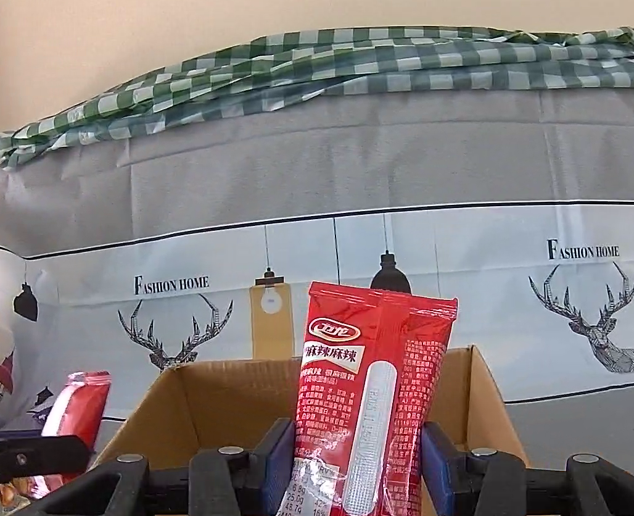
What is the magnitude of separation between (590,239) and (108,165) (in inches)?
29.63

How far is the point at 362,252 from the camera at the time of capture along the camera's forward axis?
0.635 meters

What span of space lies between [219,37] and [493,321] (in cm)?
68.9

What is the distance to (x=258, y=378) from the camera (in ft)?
1.299

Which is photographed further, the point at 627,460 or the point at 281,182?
the point at 281,182

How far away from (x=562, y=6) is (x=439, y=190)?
0.488 metres

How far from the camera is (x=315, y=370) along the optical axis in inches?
5.61

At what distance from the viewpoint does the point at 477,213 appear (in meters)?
0.618

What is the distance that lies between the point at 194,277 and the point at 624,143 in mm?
691

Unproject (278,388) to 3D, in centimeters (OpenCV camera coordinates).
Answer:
(-3.5, 11.4, 39.6)

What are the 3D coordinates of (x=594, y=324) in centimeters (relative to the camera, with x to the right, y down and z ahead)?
(40.1, 8.6, 58.0)

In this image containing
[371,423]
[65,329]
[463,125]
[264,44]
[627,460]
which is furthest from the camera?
[264,44]

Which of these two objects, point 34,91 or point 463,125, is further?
point 34,91

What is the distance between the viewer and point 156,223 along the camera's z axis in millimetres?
680

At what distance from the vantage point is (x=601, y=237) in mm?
593

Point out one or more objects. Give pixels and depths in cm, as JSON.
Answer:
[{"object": "taller red spicy-snack packet", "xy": [369, 421], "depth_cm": 13.0}, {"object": "green checked cloth", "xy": [425, 63], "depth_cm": 61.7}]

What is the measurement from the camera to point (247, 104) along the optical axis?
652mm

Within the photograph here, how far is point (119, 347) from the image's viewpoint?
2.190 feet
